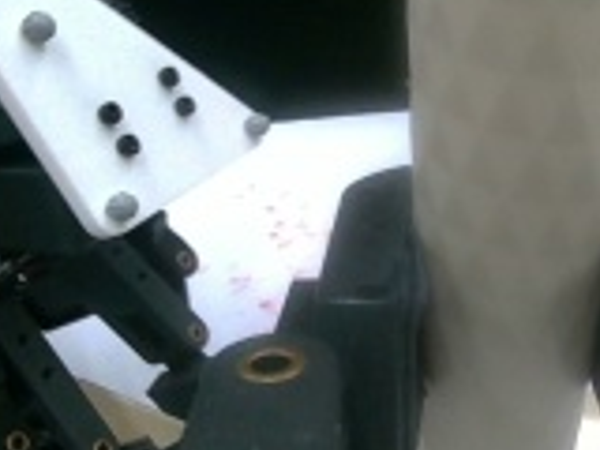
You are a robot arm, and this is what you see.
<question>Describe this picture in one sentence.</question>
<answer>A close-up shows black mechanical parts and a white plate with bolts, next to a large pale beige column-like object, with a white surface bearing small pinkish-red marks behind them.</answer>
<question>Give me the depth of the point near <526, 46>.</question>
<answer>6.8 cm</answer>
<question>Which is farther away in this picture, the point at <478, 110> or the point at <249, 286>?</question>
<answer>the point at <249, 286></answer>
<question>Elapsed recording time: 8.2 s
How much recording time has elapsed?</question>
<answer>The elapsed recording time is 8.2 s.</answer>
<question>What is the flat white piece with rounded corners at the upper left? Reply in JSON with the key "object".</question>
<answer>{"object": "mounting plate"}</answer>
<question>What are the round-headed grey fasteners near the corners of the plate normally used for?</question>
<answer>They are normally used to hold parts together.</answer>
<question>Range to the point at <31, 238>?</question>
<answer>18.1 cm</answer>
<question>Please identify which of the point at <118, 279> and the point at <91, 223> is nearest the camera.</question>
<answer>the point at <91, 223></answer>
